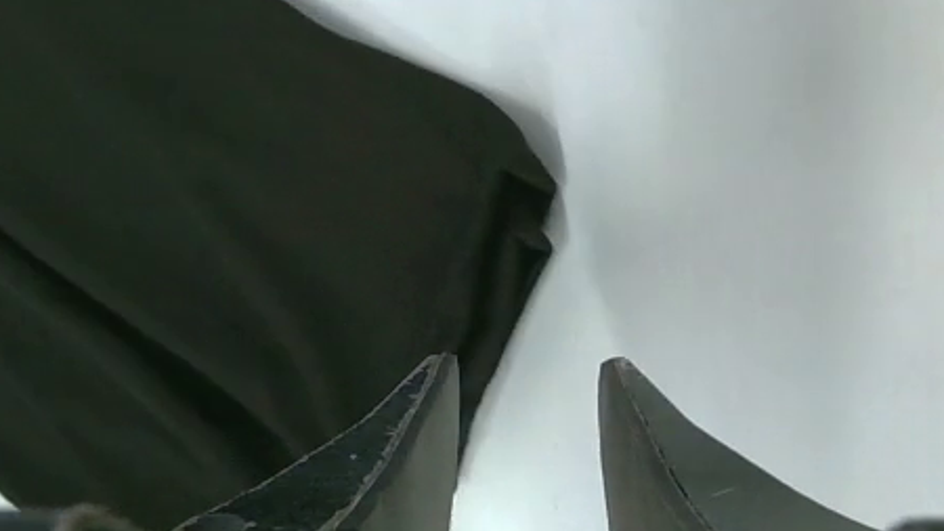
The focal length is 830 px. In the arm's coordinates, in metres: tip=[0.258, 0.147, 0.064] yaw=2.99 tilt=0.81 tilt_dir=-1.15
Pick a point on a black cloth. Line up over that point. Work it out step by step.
Black cloth: at (168, 221)
Spot straight below the gripper: (639, 293)
Gap right in the image ~ -0.154 m
Gap up in the image ~ 0.006 m
Image right, in the arm's axes = (cos(yaw), sin(yaw)) = (cos(2.99), sin(2.99)) = (-0.989, 0.151)
Image up, in the arm's axes = (-sin(yaw), cos(yaw)) = (-0.151, -0.989)
Move = gap right * image right + gap up * image up = -0.154 * (-0.989, 0.151) + 0.006 * (-0.151, -0.989) = (0.151, -0.029) m
Goal = tip + move = (0.258, 0.147) + (0.151, -0.029) = (0.409, 0.118) m
Distance to move = sqrt(0.151**2 + (-0.029)**2) = 0.154 m
Lined up before moving (within 0.02 m)? 0.154 >= 0.02, so no
